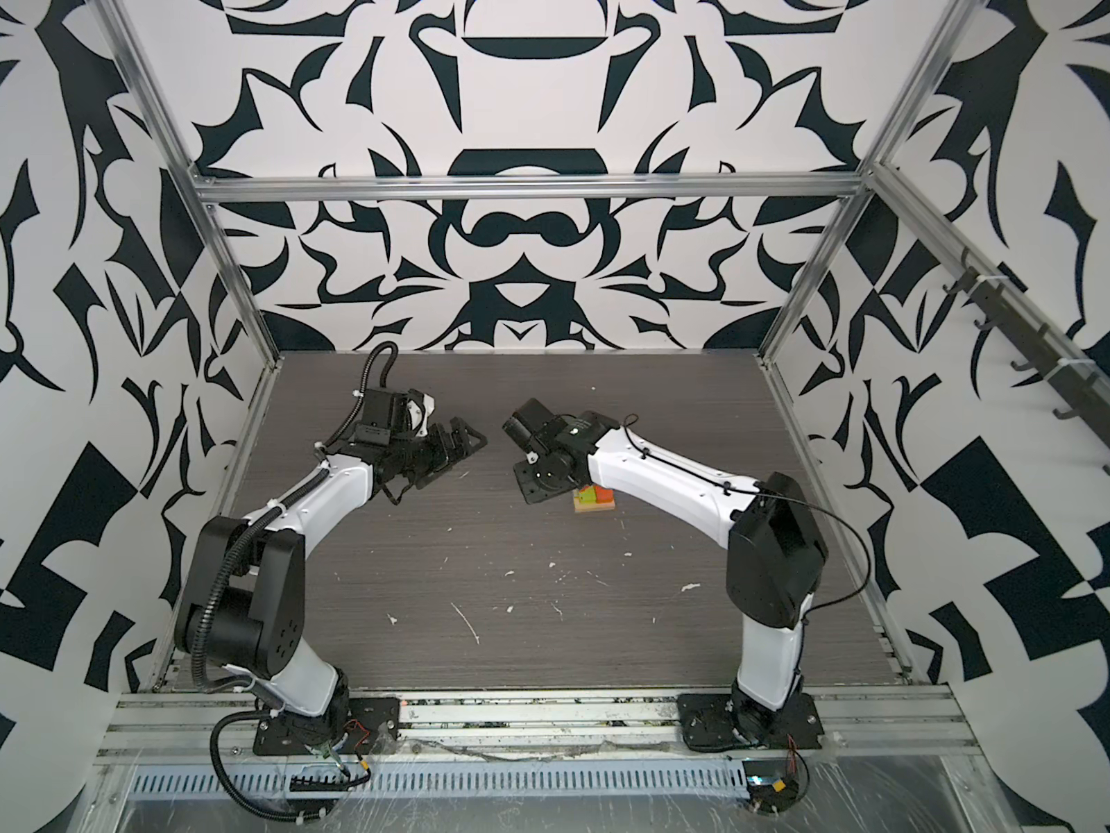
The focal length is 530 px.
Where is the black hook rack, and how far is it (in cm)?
(1091, 405), 55.6 cm
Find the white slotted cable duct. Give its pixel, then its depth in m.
(703, 778), 0.715 m
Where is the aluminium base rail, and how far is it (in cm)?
(142, 727), 76.5 cm
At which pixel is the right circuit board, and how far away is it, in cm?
(770, 788), 71.3 cm
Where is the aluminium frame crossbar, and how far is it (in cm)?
(349, 183), 96.6 cm
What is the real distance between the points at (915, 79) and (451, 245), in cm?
80.3
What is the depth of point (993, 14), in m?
0.726
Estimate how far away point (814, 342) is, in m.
1.125
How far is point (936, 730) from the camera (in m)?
0.753
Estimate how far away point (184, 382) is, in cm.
95.8
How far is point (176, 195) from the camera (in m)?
0.940
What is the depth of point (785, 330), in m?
1.194
